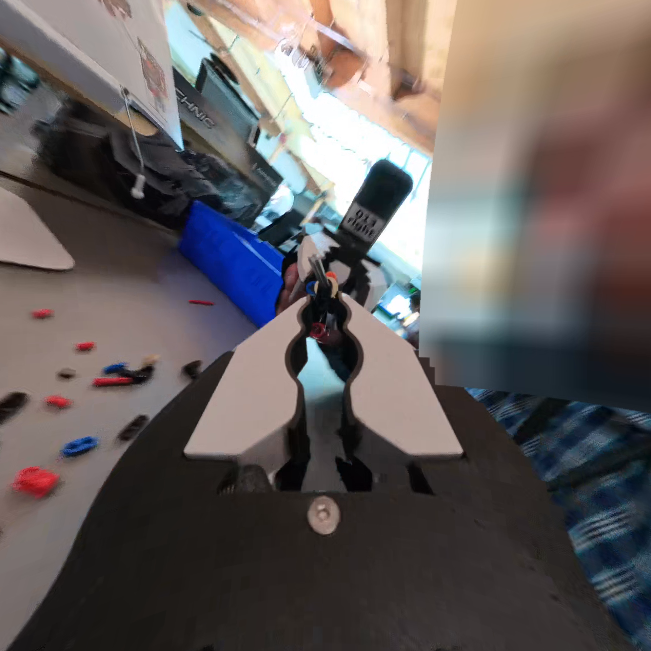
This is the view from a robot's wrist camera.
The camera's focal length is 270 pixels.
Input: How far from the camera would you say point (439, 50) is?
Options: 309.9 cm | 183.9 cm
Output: 309.9 cm
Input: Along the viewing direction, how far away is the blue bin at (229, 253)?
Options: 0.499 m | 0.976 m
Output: 0.499 m
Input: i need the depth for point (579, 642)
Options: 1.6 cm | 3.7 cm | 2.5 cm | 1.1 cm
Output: 3.7 cm
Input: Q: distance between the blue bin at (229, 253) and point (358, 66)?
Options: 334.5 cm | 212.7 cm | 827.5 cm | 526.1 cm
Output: 526.1 cm
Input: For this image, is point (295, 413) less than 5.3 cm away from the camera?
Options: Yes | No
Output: No
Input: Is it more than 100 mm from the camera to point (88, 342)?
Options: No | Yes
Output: Yes
